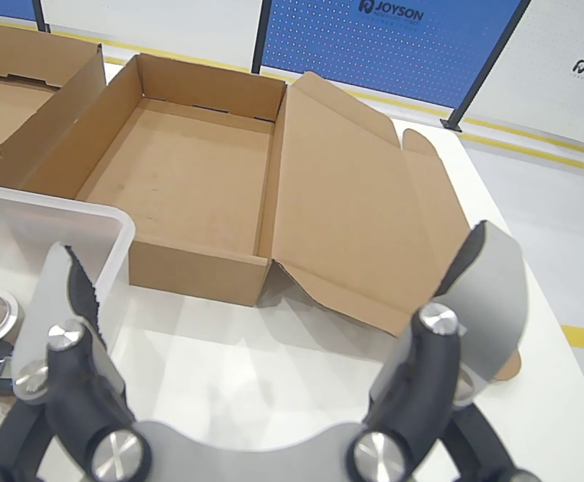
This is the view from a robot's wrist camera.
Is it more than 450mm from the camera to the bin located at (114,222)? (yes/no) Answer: no
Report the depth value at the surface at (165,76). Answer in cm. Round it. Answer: 46cm
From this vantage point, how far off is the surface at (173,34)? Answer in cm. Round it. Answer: 216cm
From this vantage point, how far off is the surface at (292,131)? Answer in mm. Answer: 396mm
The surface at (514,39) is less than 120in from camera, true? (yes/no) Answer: yes
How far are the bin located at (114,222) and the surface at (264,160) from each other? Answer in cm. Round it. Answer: 26cm
